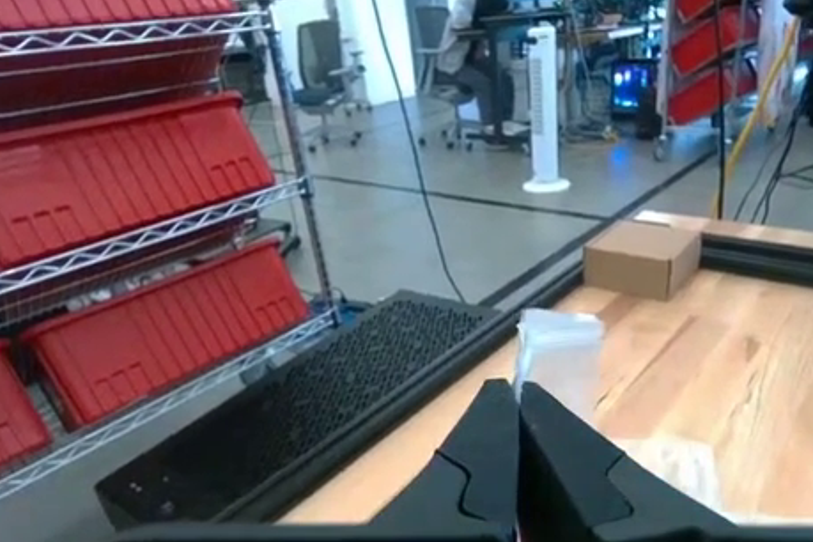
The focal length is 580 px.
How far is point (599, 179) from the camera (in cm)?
373.2
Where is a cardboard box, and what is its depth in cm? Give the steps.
Location: (642, 255)
Endpoints: (583, 251), (697, 267)
Size in pixels = √((697 − 583)² + (267 − 251)²) = 115 px
Actual size ≈ 13.9 cm
Depth = focal length × actual size ÷ size in pixels = 580 × 13.9 ÷ 115 = 70.1 cm
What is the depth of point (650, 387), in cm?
51.6
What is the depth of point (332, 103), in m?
5.46
